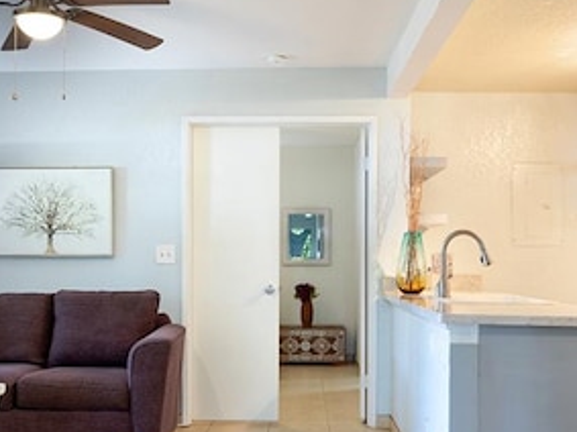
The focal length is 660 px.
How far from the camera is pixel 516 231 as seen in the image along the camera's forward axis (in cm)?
489

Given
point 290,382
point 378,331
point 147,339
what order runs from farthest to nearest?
point 290,382, point 378,331, point 147,339

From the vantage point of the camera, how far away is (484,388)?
8.37 feet

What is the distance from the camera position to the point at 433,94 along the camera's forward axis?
16.3ft

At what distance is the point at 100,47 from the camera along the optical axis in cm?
403

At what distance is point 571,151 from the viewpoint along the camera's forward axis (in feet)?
16.2

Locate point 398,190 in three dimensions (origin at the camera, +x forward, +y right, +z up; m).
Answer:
(4.43, 0.73, 0.16)

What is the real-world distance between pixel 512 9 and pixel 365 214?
1602mm

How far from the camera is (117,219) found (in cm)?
442

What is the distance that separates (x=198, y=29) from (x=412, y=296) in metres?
1.90

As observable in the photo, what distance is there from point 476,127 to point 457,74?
576mm

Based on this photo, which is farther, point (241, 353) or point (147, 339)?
point (241, 353)

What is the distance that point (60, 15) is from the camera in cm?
280

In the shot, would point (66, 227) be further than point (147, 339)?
Yes

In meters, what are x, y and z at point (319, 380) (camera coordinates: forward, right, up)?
(6.08, 0.28, -1.54)

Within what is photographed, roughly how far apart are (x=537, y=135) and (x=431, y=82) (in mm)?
917

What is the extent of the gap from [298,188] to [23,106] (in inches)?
143

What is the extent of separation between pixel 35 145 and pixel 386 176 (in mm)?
2361

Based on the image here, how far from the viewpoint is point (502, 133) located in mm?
4946

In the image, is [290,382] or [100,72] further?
[290,382]

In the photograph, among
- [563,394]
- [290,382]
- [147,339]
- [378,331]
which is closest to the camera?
[563,394]

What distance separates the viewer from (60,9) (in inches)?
112

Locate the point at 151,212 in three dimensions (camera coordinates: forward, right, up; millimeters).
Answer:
(4423, -915, 11)
